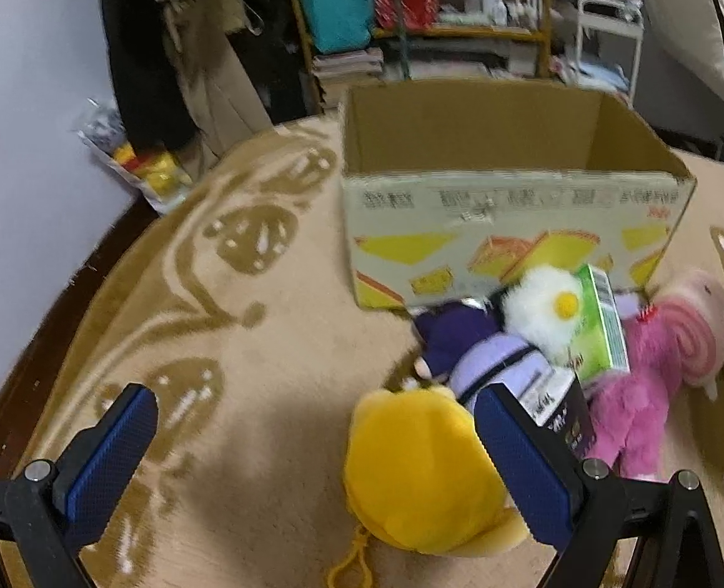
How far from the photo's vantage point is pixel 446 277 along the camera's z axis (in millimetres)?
248

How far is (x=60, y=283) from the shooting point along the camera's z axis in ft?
2.803

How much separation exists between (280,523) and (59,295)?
1.060 metres

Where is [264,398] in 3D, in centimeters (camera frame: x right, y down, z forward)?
(-6.4, 7.1, 24.6)

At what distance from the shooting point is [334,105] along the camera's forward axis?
1.028 meters

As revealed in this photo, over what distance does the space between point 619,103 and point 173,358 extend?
44.0cm

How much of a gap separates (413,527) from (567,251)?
0.622 feet

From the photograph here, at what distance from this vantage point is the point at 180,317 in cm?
30.5

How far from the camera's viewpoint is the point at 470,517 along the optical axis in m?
0.147

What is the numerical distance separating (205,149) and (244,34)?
365 mm

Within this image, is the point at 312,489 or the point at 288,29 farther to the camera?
the point at 288,29

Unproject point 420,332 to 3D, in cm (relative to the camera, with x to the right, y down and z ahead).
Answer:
(3.8, 2.5, 24.6)

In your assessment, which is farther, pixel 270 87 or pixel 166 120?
pixel 270 87

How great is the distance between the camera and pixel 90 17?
692 mm

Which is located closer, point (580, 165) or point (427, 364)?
point (427, 364)

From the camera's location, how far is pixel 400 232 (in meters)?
0.217

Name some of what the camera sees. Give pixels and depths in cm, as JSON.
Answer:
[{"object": "yellow plush", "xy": [421, 487], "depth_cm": 16.2}, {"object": "open cardboard box", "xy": [510, 200], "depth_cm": 19.7}, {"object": "beige patterned blanket", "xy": [258, 344], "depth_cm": 27.5}, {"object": "green carton", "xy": [603, 325], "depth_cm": 19.6}, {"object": "purple doll", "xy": [490, 362], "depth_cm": 20.3}, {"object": "magenta plush", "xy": [633, 406], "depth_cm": 17.3}]

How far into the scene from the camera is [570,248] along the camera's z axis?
8.97 inches
